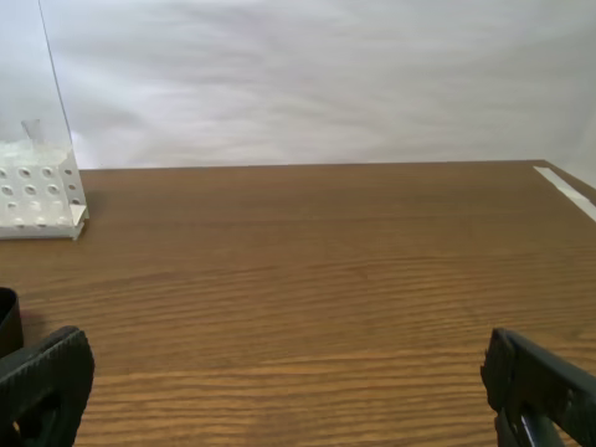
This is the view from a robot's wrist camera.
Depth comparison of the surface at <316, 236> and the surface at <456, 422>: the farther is the surface at <316, 236>.
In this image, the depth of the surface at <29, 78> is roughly 52 cm.
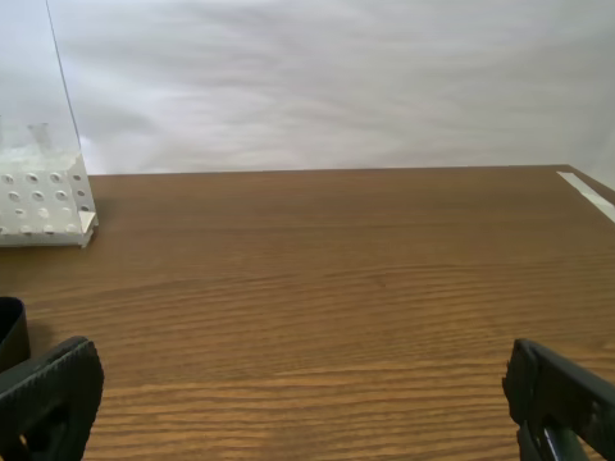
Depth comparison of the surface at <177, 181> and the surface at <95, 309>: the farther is the surface at <177, 181>.
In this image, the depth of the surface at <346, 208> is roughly 55 cm.
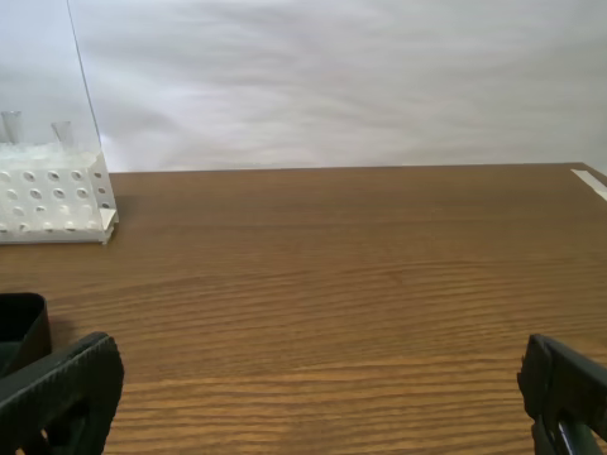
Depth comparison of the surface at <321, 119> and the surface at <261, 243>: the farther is the surface at <321, 119>.
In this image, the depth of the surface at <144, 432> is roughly 27 cm.
